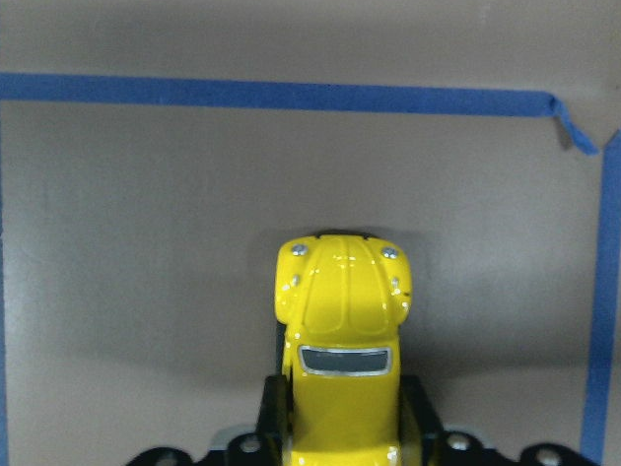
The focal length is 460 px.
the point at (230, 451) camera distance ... 10.9 cm
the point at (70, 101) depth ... 17.4 cm
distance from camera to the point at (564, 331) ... 18.6 cm
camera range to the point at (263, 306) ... 18.3 cm
